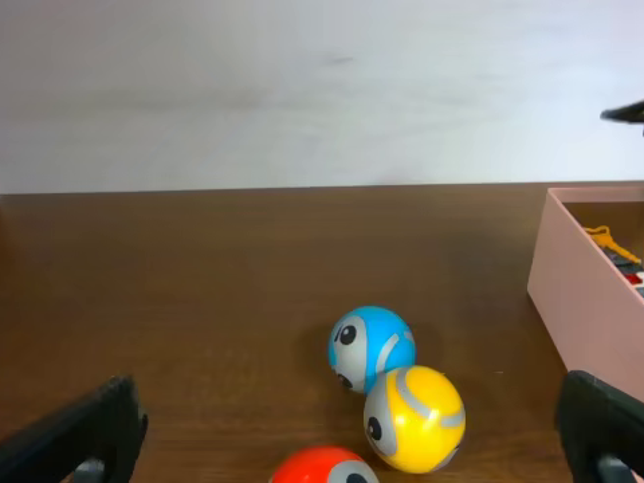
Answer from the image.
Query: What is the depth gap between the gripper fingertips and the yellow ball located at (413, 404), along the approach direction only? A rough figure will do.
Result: 10 centimetres from the fingertips.
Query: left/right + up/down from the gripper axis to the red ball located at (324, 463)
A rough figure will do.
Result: The alignment correction needed for the red ball located at (324, 463) in the gripper's frame is 1 centimetre left and 11 centimetres down.
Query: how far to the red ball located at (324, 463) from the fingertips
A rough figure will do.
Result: Roughly 13 centimetres.
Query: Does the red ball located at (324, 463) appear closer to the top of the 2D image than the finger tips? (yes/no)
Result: No.
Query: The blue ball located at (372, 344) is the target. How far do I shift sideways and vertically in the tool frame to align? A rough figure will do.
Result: You'd move 1 centimetre to the right and 11 centimetres down.
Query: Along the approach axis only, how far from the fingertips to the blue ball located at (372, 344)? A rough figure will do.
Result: 15 centimetres.
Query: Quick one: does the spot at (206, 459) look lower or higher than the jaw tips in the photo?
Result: The spot at (206, 459) is lower in the photo.
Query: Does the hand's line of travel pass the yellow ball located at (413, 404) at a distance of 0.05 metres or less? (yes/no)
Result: No.
